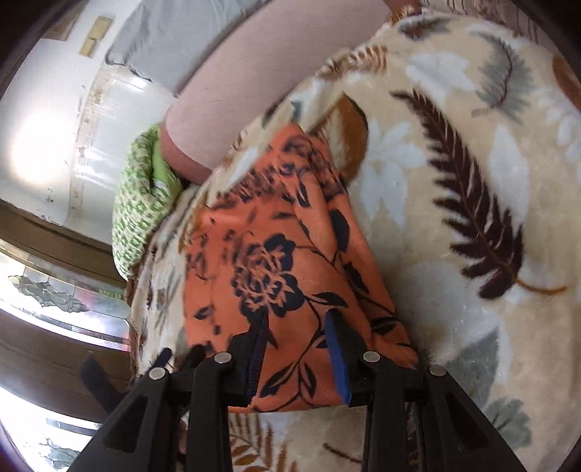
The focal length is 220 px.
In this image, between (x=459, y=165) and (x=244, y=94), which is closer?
(x=459, y=165)

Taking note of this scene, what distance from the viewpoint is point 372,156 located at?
0.630 ft

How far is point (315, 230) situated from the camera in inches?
5.94

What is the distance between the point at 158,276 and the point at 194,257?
0.372 metres

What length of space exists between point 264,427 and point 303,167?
9.75 inches

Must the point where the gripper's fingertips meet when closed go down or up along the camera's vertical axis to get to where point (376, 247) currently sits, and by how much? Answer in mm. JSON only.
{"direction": "up", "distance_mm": 43}

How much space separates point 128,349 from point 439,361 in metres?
1.310

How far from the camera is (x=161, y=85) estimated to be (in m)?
0.417

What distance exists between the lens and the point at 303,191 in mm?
168

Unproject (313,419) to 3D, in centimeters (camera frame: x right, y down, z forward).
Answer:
(1.5, 13.1, 14.3)

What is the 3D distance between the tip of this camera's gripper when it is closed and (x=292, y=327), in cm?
1.3

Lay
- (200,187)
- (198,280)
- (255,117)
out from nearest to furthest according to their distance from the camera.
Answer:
(198,280), (255,117), (200,187)

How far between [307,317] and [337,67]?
0.389 metres

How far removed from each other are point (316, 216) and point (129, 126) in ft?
3.056

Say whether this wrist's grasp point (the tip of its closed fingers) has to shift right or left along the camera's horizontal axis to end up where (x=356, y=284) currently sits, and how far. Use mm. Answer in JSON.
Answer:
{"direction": "right", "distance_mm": 36}

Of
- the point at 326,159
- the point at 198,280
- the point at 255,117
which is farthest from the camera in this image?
the point at 255,117

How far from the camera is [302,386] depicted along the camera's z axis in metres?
0.121

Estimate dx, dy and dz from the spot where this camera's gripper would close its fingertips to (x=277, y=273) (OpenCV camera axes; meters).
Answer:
(-0.013, -0.024, 0.027)

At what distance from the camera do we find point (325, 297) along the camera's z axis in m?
0.127

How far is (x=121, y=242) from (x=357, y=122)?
0.784 metres

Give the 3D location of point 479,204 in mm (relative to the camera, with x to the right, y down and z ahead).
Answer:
(125, -35, 109)

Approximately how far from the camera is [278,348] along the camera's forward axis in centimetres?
14.0

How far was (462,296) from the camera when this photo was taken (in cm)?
9.9

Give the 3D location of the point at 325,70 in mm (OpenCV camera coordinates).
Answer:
(52, -306, 272)

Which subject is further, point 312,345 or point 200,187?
point 200,187

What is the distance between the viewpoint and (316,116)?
10.43 inches

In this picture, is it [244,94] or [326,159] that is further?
[244,94]
